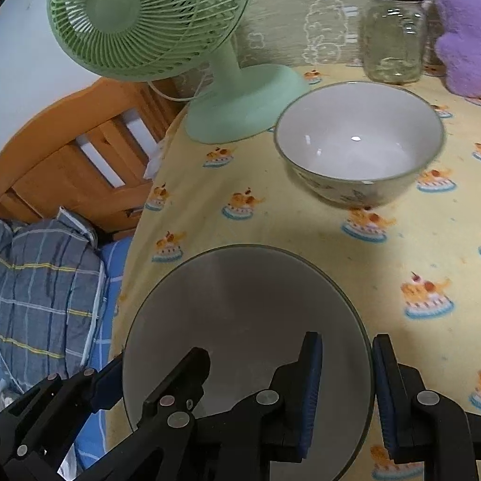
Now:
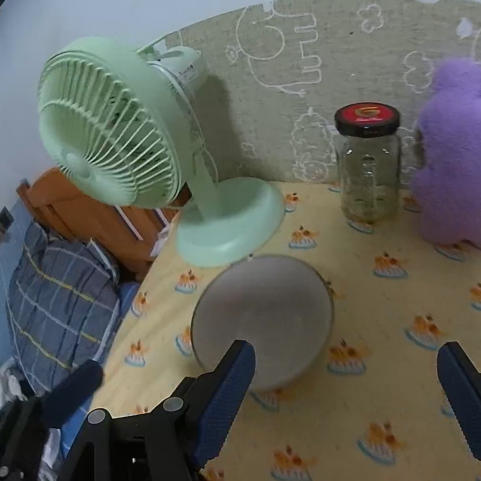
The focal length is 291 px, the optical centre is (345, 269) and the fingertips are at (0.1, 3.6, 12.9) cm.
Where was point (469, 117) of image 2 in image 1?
out of view
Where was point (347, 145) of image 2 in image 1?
[384, 7]
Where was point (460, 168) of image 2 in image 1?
out of view
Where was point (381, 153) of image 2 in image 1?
[415, 16]
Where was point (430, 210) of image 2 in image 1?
[459, 65]
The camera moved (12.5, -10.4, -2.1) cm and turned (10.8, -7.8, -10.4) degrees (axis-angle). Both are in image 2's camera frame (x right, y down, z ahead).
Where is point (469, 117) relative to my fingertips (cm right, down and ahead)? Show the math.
In image 1: out of view, so can't triangulate
Depth ~ 24.7 cm
Right of the camera ~ 12.7 cm
Down from the camera ~ -15.5 cm
Offset = (right, down, depth) - fingertips = (12.7, -15.5, 24.7) - (0.1, 3.6, 12.9) = (12.6, -19.1, 11.8) cm
Between the fingers? no
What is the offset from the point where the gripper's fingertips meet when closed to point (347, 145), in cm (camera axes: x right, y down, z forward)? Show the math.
In image 1: (384, 7)
Lens distortion: too large to triangulate
Depth ~ 28.6 cm
Right of the camera ~ 0.2 cm
Down from the camera ~ -13.1 cm
Offset = (right, down, depth) - fingertips = (0.2, -13.1, 28.6) - (0.1, 3.6, 12.9) = (0.1, -16.7, 15.7) cm
Between the fingers? no
